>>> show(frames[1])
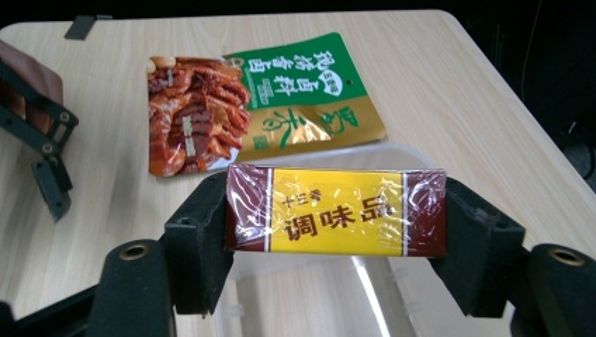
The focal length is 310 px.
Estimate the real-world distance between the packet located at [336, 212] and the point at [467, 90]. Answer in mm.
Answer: 377 mm.
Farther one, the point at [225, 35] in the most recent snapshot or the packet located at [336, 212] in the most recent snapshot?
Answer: The point at [225, 35] in the most recent snapshot.
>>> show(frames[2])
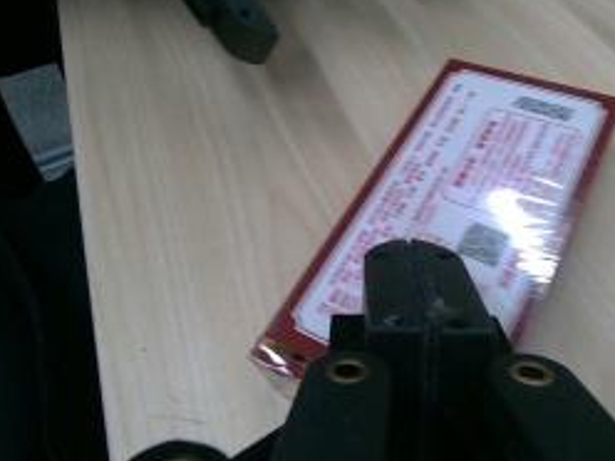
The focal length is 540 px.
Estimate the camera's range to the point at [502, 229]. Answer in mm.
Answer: 139 mm.
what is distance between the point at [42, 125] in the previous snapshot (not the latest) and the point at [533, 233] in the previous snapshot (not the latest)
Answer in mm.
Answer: 401 mm.
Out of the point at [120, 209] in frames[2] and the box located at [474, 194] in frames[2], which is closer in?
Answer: The box located at [474, 194] in frames[2].
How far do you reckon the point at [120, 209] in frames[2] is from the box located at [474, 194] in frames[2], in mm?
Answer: 131 mm.
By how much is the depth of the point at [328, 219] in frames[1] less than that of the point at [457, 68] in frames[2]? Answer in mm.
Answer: 98 mm.
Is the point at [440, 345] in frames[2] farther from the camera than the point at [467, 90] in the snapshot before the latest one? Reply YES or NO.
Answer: NO.
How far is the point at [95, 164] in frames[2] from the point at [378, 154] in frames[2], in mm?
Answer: 115 mm.
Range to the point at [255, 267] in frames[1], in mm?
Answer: 237 mm.
